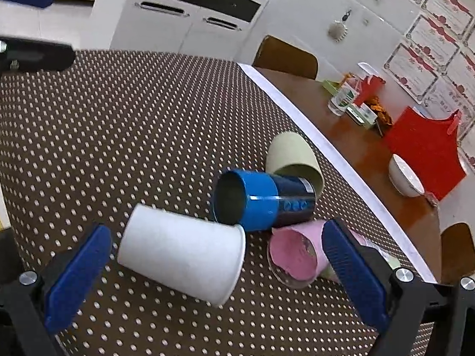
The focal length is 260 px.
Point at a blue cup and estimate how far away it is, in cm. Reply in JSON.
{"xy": [256, 201], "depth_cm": 25.1}
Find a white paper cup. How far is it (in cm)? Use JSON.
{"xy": [194, 256], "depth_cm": 17.8}
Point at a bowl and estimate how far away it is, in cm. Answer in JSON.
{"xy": [405, 181], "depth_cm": 63.0}
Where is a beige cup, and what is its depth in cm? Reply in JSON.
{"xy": [291, 156], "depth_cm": 32.8}
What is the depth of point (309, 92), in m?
0.865
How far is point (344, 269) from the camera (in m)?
0.087
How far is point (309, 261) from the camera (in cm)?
23.7
